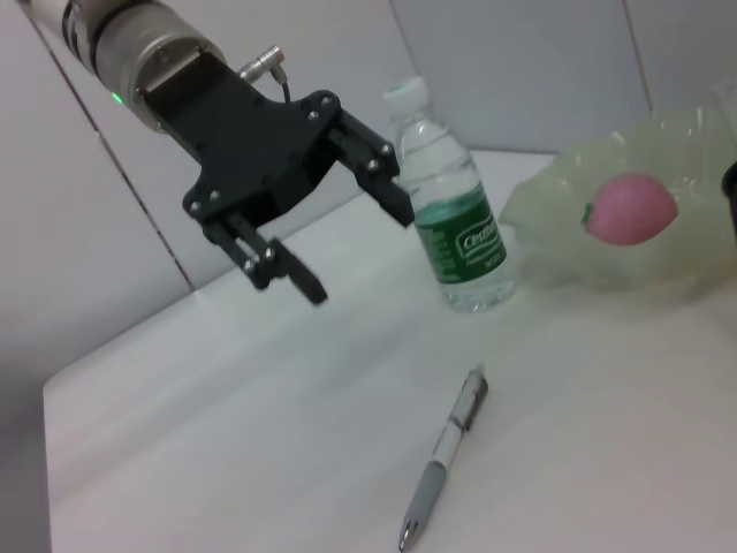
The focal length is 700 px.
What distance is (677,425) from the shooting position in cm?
36.4

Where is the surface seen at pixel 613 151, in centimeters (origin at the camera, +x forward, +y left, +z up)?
(59.8, -20.2, 10.8)

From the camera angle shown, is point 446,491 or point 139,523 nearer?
point 446,491

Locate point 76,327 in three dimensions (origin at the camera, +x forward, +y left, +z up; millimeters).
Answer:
(836, 356, -59)

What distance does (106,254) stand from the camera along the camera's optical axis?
835 millimetres

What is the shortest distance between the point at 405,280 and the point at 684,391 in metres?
0.314

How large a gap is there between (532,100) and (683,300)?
381 millimetres

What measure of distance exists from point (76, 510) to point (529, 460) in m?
0.356

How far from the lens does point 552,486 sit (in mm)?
362

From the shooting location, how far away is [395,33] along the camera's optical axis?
36.81 inches

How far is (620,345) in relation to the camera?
1.448 ft

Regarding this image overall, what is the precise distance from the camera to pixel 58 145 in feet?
2.578

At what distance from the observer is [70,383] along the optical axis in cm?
78.2

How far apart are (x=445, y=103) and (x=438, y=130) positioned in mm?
450

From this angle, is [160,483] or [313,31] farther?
[313,31]

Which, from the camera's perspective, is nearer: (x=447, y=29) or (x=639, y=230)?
(x=639, y=230)

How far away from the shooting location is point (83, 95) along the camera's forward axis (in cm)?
78.9
